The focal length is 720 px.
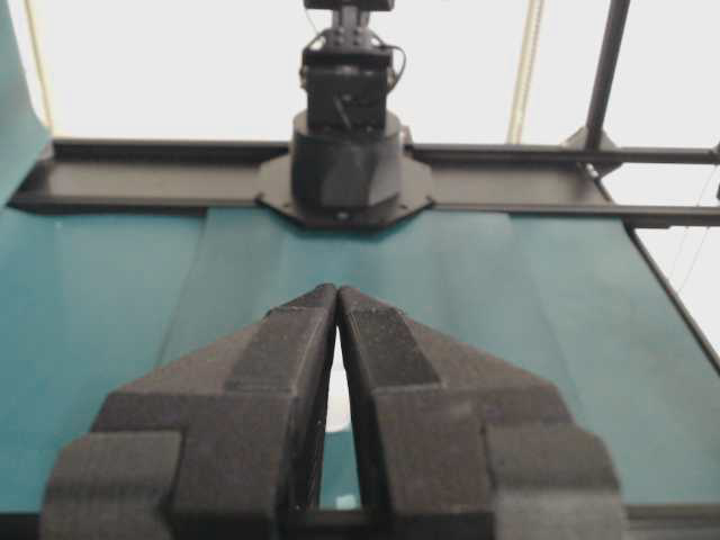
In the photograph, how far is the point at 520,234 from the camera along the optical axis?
73.7 centimetres

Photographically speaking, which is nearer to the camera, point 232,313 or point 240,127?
point 232,313

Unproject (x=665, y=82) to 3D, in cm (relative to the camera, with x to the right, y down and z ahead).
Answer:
(52.5, -30.2, 117.4)

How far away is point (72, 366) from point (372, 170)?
0.339m

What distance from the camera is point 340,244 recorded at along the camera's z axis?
0.693 m

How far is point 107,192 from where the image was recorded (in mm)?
788

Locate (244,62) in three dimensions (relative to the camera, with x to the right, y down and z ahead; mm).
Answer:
(-165, -328, 1156)

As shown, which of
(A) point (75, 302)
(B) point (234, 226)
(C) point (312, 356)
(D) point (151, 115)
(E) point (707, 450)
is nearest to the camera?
(C) point (312, 356)

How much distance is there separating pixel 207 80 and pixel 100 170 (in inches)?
15.11

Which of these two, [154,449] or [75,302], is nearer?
[154,449]

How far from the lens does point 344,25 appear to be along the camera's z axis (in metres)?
0.669

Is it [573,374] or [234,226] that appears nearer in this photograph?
[573,374]

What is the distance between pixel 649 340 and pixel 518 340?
11.2 cm

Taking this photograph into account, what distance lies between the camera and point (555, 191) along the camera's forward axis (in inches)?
32.11

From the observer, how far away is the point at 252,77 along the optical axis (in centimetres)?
116.9

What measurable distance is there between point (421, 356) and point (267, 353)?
0.024 meters

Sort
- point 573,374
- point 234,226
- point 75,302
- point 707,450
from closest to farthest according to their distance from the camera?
point 707,450, point 573,374, point 75,302, point 234,226

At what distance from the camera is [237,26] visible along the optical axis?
3.686ft

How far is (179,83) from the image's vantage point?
1.168m

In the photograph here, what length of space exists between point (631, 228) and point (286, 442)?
74.3cm

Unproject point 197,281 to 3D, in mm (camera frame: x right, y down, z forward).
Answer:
(-132, 14, 632)

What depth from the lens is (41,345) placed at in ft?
1.841

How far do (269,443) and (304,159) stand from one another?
25.45 inches
